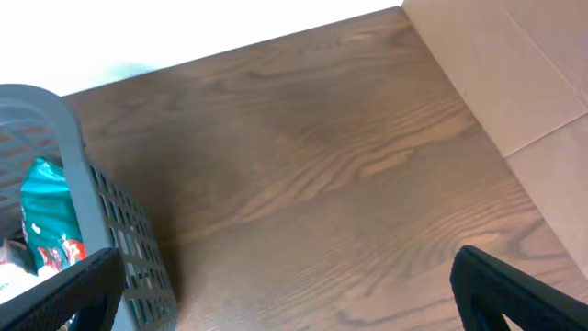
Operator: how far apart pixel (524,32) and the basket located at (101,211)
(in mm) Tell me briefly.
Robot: It comes to 605 mm.
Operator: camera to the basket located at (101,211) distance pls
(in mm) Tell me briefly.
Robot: Close to 222 mm.
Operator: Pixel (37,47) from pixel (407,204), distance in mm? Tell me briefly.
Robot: Close to 666 mm.
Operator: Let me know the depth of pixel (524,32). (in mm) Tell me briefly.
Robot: I'd estimate 458 mm.
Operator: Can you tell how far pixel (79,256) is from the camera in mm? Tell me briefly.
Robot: Its depth is about 274 mm.
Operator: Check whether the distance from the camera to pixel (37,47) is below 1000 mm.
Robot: yes
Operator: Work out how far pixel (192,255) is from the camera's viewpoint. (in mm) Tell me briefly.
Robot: Roughly 479 mm from the viewpoint.
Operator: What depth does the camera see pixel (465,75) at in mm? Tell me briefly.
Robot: Estimated at 587 mm.
